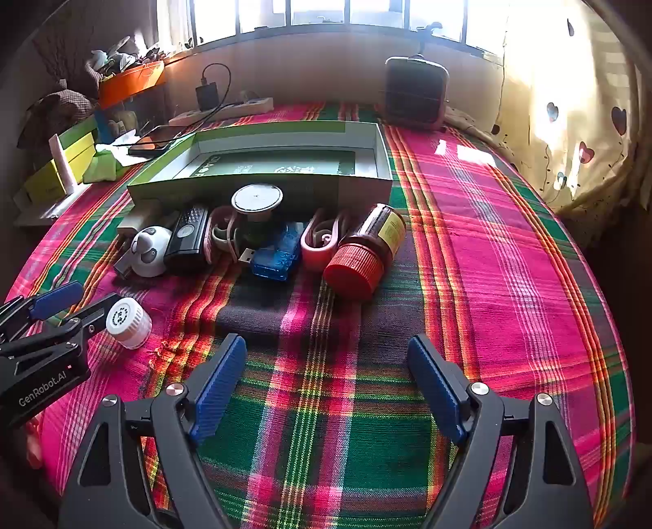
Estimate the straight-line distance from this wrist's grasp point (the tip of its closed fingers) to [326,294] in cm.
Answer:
2.8

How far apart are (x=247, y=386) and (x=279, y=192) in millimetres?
120

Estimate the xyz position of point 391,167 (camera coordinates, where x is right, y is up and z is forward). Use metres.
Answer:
(0.075, 0.117, 0.253)

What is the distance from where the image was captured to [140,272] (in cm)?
14.2

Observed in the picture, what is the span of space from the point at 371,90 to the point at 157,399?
2.170 ft

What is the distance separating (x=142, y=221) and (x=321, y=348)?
0.182 meters

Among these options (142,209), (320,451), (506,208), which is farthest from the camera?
(506,208)

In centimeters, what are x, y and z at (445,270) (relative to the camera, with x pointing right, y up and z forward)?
(8.1, 0.2, 15.4)

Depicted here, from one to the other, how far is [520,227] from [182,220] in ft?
0.985

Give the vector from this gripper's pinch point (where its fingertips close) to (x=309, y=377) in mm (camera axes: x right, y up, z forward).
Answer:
(-8, -13, -18)

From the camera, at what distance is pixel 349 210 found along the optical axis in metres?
0.184

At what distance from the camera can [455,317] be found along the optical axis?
5.14 inches

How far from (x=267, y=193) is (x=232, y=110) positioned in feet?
1.455

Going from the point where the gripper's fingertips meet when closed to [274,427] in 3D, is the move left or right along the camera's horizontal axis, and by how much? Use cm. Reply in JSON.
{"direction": "left", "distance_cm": 2.3}

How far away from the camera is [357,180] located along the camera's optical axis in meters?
0.164

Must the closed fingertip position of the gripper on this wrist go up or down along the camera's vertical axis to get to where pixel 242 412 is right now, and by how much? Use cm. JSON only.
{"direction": "down", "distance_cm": 2.8}

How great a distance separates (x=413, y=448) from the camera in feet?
0.283

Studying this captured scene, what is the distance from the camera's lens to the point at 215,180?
0.564 ft

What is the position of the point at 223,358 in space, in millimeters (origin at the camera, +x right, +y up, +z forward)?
(-41, -35, 92)

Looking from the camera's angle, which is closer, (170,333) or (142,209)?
(170,333)

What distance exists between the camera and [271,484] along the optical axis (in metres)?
0.077

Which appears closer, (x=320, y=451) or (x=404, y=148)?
(x=320, y=451)

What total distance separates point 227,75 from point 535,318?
77.4 cm

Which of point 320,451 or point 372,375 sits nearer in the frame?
point 320,451

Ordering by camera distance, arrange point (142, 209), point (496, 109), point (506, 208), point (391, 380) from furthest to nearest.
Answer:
point (496, 109)
point (506, 208)
point (142, 209)
point (391, 380)

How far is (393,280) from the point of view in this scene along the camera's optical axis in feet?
0.490

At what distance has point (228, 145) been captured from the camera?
28.7cm
